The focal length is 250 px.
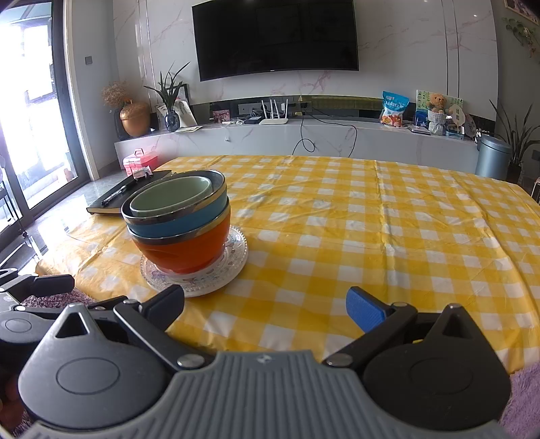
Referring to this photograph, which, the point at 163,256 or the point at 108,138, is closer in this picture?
the point at 163,256

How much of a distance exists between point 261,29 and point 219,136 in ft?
2.85

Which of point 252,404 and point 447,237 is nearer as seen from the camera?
point 252,404

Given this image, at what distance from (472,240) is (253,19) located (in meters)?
1.85

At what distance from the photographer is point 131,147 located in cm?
205.2

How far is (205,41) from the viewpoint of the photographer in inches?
59.01

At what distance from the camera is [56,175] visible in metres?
2.08

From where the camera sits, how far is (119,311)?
77 mm

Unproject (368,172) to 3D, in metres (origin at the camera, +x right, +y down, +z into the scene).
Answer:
(0.242, -0.130, 0.551)

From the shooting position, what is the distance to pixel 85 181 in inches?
83.09

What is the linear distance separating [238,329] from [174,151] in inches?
77.87

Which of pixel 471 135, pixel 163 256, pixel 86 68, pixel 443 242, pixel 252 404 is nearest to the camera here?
pixel 252 404

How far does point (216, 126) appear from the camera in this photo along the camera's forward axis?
1807 millimetres

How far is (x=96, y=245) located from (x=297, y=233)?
0.36 meters

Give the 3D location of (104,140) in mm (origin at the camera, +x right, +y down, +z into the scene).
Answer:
(-1645, -879, 2088)

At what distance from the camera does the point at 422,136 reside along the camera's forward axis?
132.0cm

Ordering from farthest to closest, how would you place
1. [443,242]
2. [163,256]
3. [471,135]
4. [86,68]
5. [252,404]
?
[86,68] > [471,135] > [443,242] > [163,256] > [252,404]

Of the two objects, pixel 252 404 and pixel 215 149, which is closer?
pixel 252 404

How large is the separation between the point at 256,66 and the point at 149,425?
6.277 feet

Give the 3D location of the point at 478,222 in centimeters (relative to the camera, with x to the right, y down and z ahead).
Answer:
(38.7, -0.8, 33.9)

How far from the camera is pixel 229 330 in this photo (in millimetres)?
239

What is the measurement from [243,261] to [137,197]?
0.15 m

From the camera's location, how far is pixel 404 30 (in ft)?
3.72
